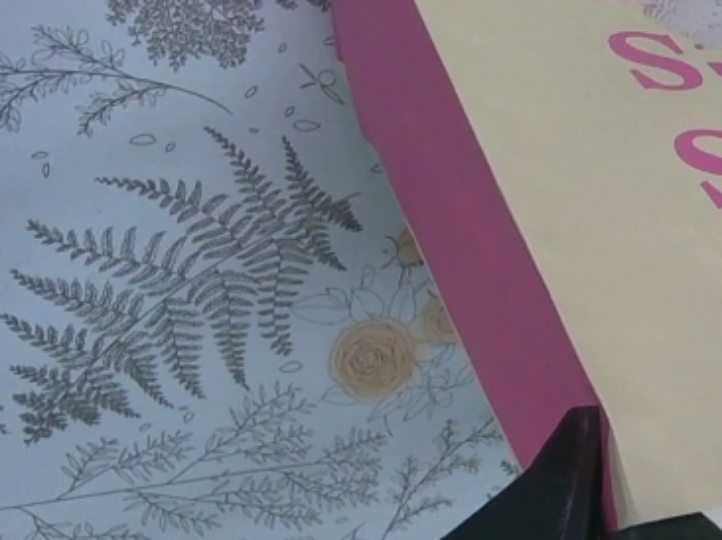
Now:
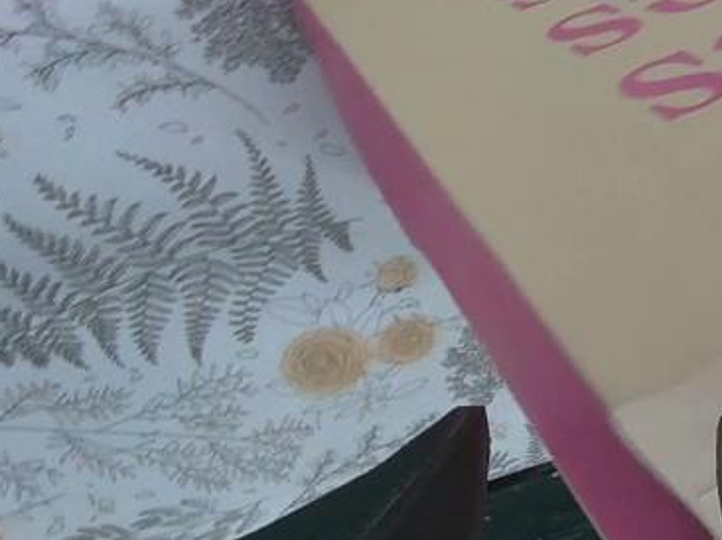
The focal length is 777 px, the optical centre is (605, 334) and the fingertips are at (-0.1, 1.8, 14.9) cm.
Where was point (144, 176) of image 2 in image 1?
[131, 197]
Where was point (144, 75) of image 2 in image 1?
[99, 92]
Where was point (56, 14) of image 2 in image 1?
out of view
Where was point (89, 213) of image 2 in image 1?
[90, 249]
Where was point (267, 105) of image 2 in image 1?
[226, 94]
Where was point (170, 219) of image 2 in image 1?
[170, 237]
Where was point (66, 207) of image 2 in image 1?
[66, 248]
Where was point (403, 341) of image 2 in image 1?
[446, 319]
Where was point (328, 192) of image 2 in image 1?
[315, 172]
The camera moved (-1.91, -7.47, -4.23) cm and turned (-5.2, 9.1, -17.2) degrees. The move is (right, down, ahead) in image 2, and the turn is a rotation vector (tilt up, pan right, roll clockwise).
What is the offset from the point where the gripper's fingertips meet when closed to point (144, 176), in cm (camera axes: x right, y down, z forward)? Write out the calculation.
Same point in image 1: (131, 197)
Lens distortion: small
Corrected for the turn = (131, 197) rotated by (5.2, -9.1, 17.2) degrees = (11, -73)
Disparity in y = -73 - 176 = -249 px
Pixels from centre = -73 - 334 = -407 px
Depth = (focal length * move down - pixels from centre * move ahead) / disparity = (777 * (-7.47) - (-407) * (-4.23)) / (-249) = (-5804.19 - 1721.61) / (-249) = -7525.8 / (-249) = 30.2 cm
Right of the camera: about -18.2 cm
Down from the camera: about -6.2 cm
From the fingertips = (right, down, depth) - fingertips = (-18.2, -6.2, 30.2) - (-0.1, 1.8, 14.9) = (-18.1, -8.0, 15.3) cm
Would closing now pinch that exact spot? no
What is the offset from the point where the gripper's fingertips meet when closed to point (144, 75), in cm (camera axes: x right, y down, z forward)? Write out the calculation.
Same point in image 1: (99, 92)
Lens distortion: small
Corrected for the turn = (99, 92) rotated by (5.2, -9.1, 17.2) degrees = (2, -209)
Disparity in y = -209 - 75 = -284 px
Pixels from centre = -209 - 334 = -543 px
Depth = (focal length * move down - pixels from centre * move ahead) / disparity = (777 * (-7.47) - (-543) * (-4.23)) / (-284) = (-5804.19 - 2296.89) / (-284) = -8101.08 / (-284) = 28.5 cm
Right of the camera: about -17.2 cm
Down from the camera: about -9.6 cm
From the fingertips = (right, down, depth) - fingertips = (-17.2, -9.6, 28.5) - (-0.1, 1.8, 14.9) = (-17.1, -11.4, 13.6) cm
Would closing now pinch that exact spot? no
